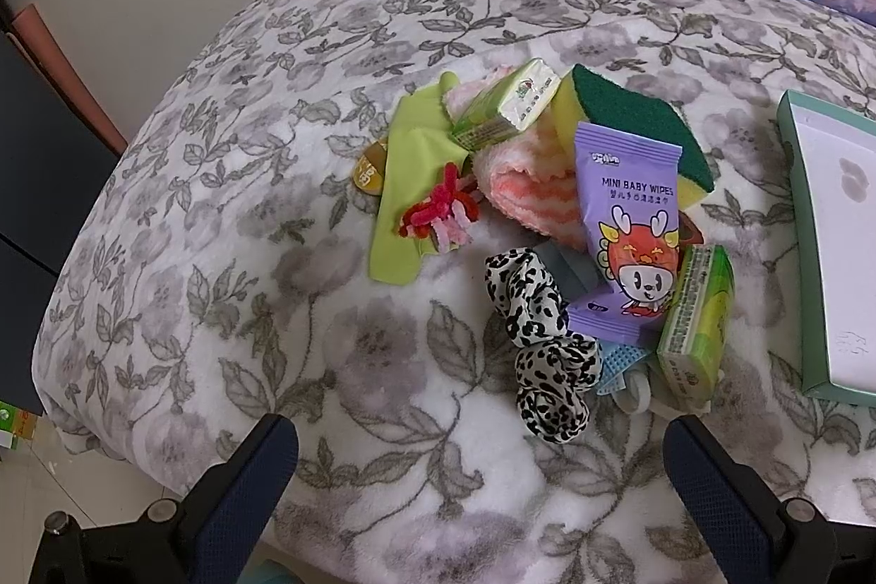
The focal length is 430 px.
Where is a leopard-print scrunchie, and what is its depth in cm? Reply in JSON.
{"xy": [543, 346], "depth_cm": 17.9}
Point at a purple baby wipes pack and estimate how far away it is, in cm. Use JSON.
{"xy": [628, 226], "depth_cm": 18.2}
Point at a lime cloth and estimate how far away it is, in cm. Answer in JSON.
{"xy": [409, 176], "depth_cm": 26.8}
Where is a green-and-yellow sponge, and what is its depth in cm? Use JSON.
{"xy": [628, 120], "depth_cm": 20.9}
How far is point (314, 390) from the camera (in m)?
0.239
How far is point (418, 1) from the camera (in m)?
0.418
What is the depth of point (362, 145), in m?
0.317
